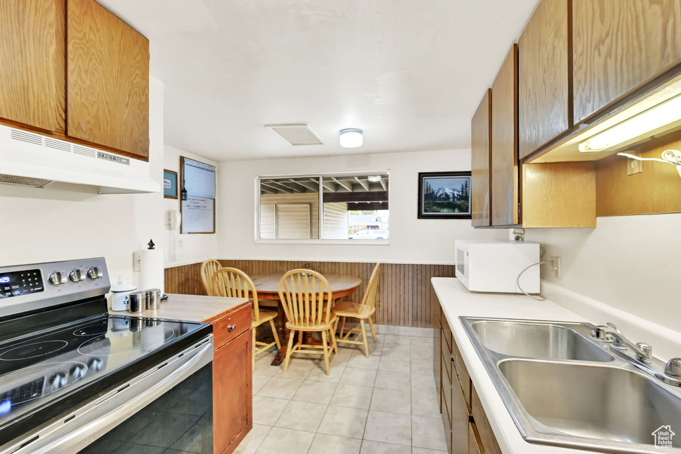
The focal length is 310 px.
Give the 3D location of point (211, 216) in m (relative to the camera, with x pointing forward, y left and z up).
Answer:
(4.19, 1.76, 0.15)

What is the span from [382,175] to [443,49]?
240cm

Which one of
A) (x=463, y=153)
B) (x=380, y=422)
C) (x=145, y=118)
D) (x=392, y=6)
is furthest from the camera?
(x=463, y=153)

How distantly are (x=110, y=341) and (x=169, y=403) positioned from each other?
1.10 feet

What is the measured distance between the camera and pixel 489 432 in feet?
2.75

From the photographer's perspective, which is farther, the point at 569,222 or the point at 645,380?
the point at 569,222

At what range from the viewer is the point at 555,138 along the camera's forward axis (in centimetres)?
104

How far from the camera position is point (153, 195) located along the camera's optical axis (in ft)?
6.89

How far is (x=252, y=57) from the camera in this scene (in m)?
1.64

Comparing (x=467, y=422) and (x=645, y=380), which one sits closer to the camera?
(x=645, y=380)

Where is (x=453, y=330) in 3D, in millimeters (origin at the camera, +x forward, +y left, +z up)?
(1398, -516, -469)

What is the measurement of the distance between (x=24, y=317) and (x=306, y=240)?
3002mm

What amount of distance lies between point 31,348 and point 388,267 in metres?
3.21

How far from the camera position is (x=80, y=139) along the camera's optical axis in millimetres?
1244

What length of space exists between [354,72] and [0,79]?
4.90ft

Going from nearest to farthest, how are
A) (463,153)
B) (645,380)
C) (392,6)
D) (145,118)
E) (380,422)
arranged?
(645,380)
(392,6)
(145,118)
(380,422)
(463,153)

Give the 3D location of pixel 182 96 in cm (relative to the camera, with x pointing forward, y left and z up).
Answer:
(213, 109, 90)

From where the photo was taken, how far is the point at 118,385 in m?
0.95

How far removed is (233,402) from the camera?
1.67 metres

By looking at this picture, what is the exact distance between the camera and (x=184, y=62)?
5.55 ft

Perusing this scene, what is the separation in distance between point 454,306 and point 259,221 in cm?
315

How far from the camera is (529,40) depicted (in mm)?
1308

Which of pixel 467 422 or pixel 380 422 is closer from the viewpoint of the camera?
pixel 467 422
